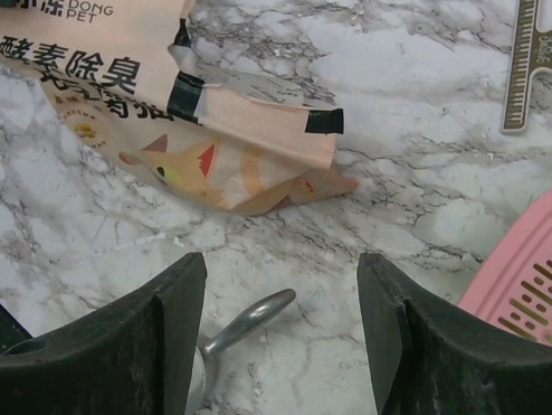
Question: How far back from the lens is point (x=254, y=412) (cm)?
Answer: 39

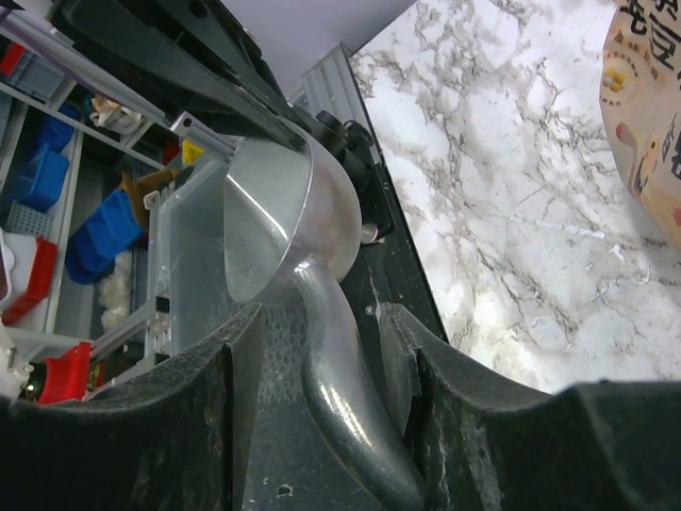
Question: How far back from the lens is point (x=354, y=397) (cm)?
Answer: 11

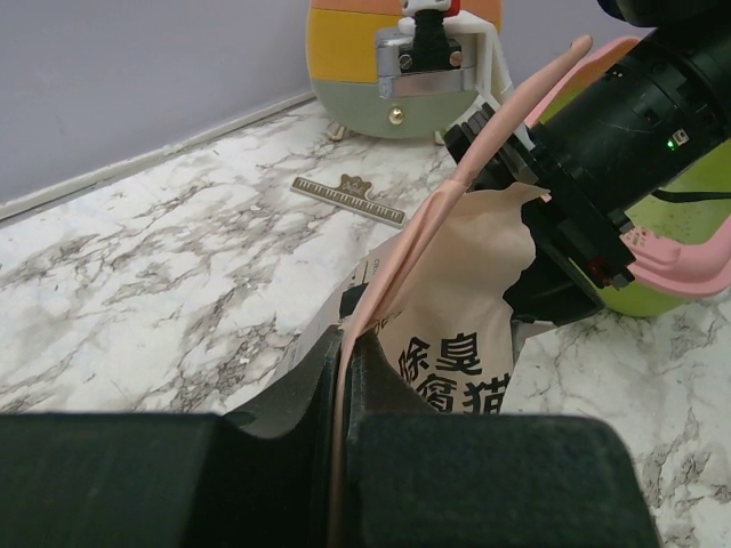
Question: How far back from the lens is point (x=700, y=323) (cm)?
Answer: 48

